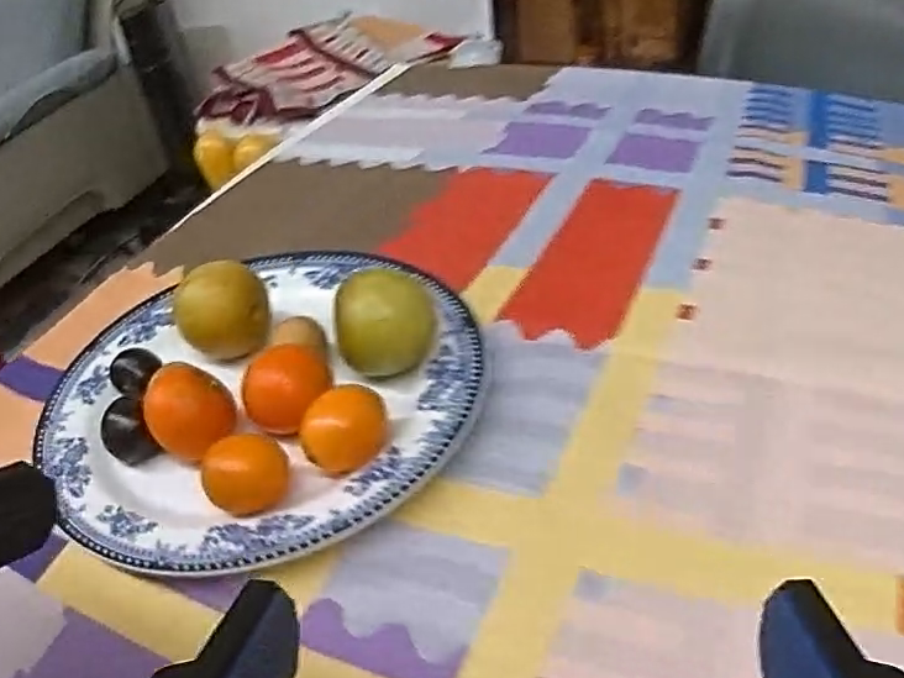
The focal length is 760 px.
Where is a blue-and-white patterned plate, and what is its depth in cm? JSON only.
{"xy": [150, 520], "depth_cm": 27.2}
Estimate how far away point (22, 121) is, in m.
1.505
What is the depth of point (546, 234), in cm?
44.7
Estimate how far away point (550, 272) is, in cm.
41.1
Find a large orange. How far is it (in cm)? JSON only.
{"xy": [184, 408], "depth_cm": 28.6}
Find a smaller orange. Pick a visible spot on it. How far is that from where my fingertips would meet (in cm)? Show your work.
Where the fingertips would meet: pixel (536, 591), depth ~ 12.9 cm
Smaller orange: pixel (342, 430), depth ~ 28.6 cm
Forward = object depth - fingertip depth = 28.6 - 12.9 = 15.7 cm
Right of the fingertips ~ -7.3 cm
Down from the fingertips ~ -1.8 cm
Total distance = sqrt(forward**2 + right**2 + down**2) = sqrt(15.7**2 + (-7.3)**2 + (-1.8)**2) = 17.4 cm
